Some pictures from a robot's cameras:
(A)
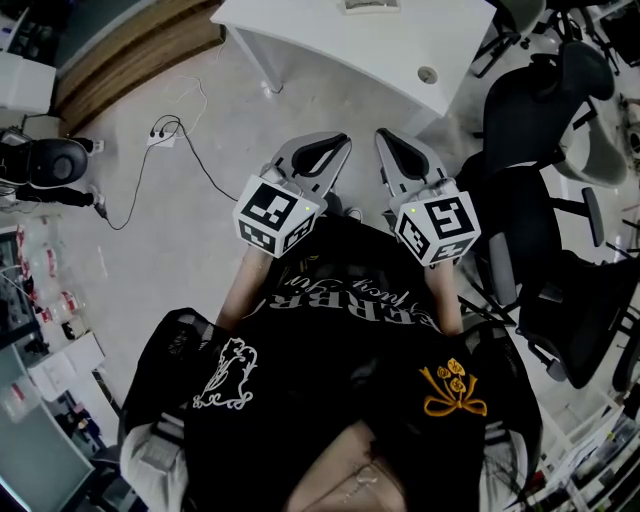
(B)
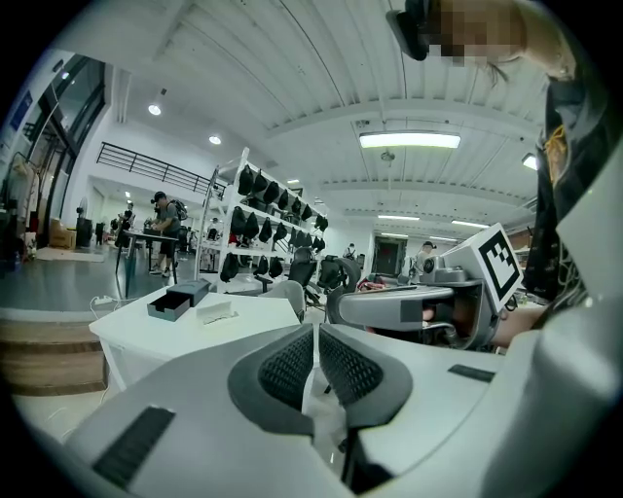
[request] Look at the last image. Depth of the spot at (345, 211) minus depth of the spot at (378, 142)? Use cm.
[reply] about 340 cm
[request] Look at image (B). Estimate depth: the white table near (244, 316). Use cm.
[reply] about 62 cm
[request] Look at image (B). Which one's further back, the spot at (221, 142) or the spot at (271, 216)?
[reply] the spot at (221, 142)
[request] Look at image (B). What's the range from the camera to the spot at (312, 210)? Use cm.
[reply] about 237 cm
